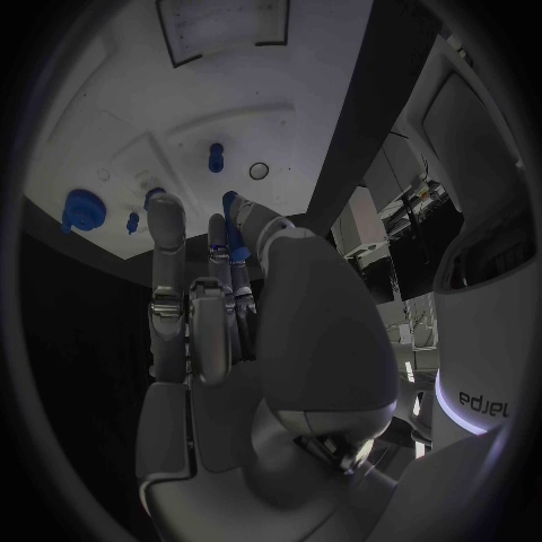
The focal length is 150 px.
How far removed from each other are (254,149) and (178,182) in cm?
8.5

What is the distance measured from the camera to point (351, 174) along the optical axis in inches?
7.50

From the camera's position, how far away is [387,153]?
64.7 cm

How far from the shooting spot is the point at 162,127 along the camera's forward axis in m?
0.086

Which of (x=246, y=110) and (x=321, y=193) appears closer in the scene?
(x=246, y=110)

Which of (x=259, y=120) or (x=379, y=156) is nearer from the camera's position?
(x=259, y=120)

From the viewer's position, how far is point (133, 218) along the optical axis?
14.0 centimetres

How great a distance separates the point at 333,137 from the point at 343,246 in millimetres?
1371

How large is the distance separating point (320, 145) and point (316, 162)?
2.2cm

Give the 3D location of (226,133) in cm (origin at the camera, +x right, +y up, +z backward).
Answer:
(-3.5, 9.4, -10.8)

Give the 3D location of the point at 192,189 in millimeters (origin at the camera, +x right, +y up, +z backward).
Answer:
(-85, 75, -152)

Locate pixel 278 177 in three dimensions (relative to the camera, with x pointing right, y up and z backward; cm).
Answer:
(1.3, 9.0, -17.2)

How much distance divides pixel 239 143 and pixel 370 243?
1482mm

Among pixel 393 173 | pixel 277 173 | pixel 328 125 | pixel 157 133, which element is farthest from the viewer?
pixel 393 173

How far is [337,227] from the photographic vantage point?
4.435ft

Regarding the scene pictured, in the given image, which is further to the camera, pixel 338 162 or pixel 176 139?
pixel 338 162

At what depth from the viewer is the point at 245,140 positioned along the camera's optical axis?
0.390 ft

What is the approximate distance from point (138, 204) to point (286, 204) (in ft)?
0.687

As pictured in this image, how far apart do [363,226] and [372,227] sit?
14.2 centimetres

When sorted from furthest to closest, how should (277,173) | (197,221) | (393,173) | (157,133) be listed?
(393,173) → (197,221) → (277,173) → (157,133)

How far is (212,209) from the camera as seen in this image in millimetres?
195

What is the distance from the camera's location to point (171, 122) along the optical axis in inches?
3.41

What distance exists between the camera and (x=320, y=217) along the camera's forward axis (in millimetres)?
289
